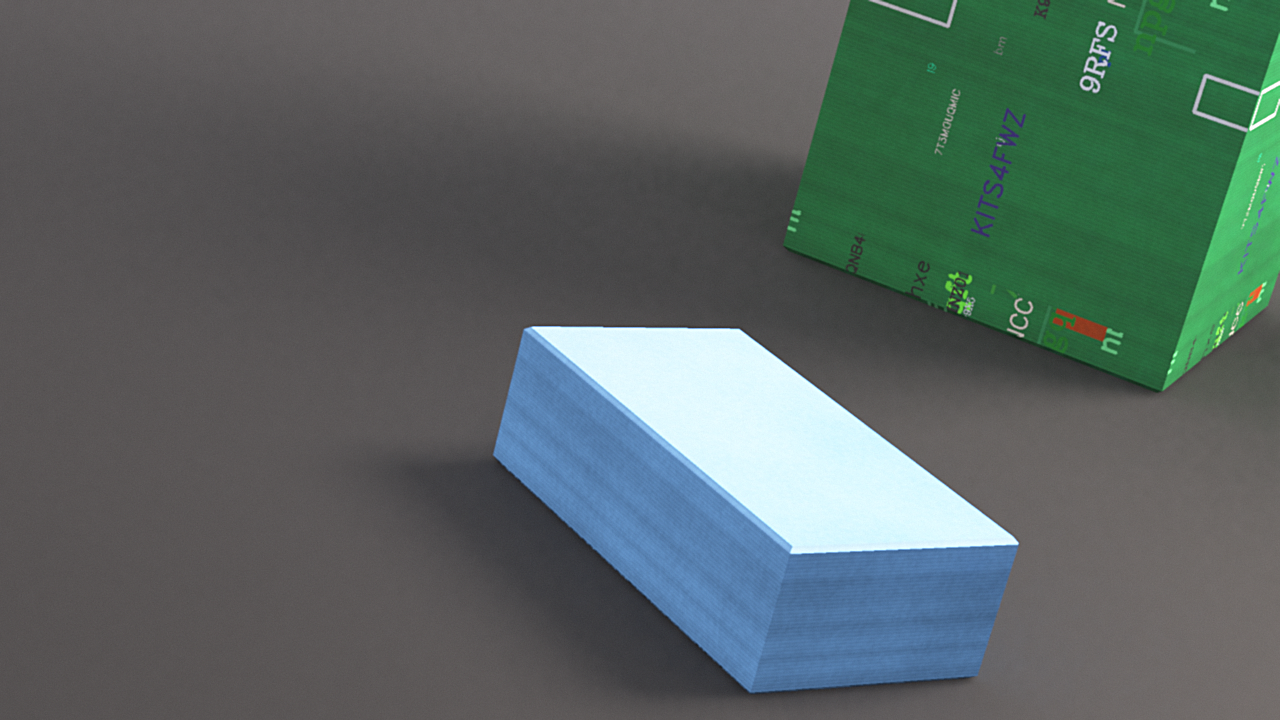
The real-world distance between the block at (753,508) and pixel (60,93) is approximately 7.3 in.
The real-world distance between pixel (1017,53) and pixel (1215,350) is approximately 2.7 in.
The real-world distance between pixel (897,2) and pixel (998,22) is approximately 0.7 in.
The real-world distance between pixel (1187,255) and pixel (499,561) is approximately 6.1 in.
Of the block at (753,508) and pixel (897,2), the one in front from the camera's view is the block at (753,508).
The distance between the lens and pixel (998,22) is 18.4 in.
